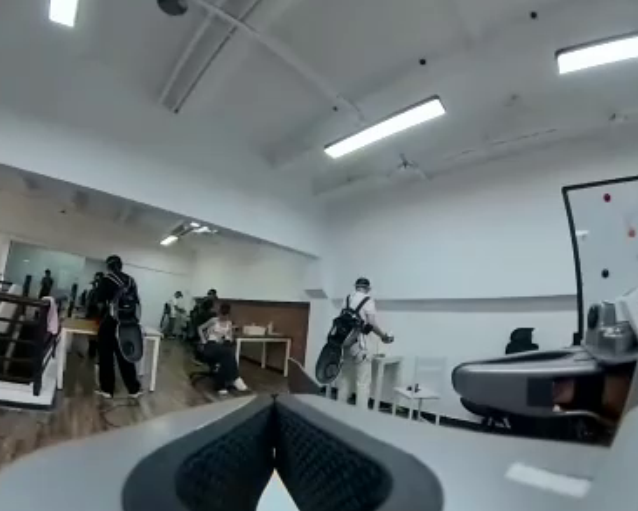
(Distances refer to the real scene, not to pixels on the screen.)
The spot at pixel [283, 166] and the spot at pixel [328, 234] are 4.8 ft apart.
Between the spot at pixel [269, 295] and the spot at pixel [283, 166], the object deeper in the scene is the spot at pixel [269, 295].
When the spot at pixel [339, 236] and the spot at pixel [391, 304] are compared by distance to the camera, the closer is the spot at pixel [391, 304].
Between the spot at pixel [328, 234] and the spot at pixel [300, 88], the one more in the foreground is the spot at pixel [300, 88].
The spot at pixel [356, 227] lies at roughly 14.1 ft from the camera.
